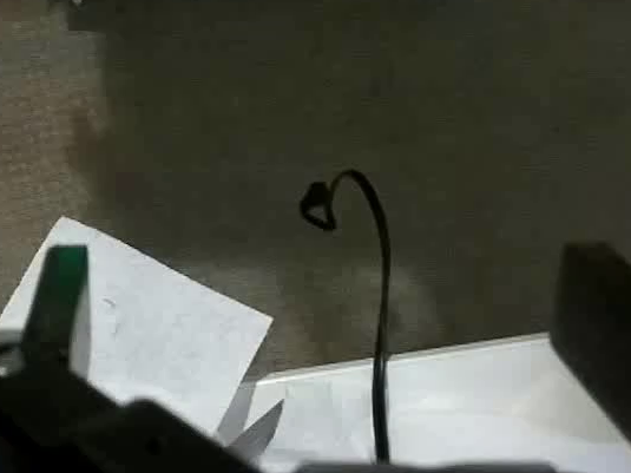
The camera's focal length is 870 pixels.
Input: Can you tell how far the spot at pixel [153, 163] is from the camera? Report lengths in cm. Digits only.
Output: 124.1
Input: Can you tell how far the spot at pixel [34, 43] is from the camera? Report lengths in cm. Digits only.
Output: 121.0
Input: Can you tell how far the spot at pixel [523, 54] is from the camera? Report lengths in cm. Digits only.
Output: 125.8
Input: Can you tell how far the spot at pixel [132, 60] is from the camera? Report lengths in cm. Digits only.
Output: 122.0
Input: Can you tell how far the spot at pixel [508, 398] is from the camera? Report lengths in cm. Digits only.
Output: 54.1
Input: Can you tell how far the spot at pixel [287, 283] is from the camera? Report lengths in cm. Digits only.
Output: 126.9
